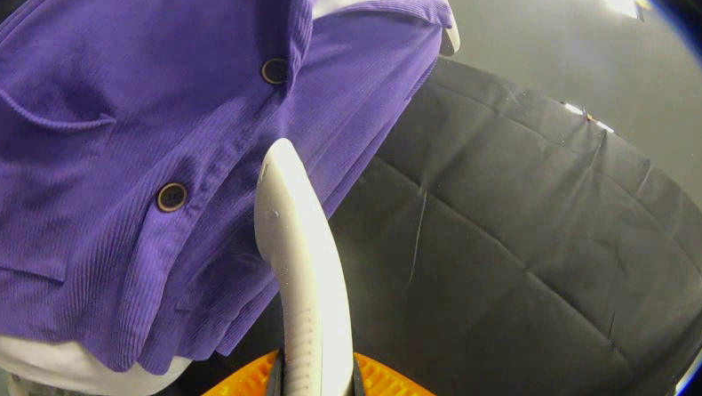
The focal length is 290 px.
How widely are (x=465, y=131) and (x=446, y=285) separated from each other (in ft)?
1.306

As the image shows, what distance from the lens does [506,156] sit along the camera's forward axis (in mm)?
576

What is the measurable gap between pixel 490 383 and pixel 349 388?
518 mm

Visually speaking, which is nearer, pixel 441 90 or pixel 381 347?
pixel 381 347

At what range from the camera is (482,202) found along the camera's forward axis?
55.6cm

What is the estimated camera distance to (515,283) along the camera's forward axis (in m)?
0.465

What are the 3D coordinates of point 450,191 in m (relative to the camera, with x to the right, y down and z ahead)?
(0.210, -0.019, 0.593)

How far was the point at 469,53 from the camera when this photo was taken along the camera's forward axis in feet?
2.411

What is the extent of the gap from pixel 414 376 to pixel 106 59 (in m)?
0.642

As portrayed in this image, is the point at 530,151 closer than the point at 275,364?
No

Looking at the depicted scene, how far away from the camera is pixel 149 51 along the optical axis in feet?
0.277

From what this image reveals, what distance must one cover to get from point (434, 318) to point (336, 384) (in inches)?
18.94

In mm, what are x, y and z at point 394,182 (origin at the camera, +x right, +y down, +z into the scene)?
(97, -40, 650)

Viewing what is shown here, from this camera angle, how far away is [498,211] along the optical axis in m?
0.535

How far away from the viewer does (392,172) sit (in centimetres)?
66.3

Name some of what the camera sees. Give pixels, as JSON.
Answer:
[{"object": "white dummy", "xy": [78, 365]}]

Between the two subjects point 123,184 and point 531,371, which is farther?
point 531,371

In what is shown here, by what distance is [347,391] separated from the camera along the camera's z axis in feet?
0.272
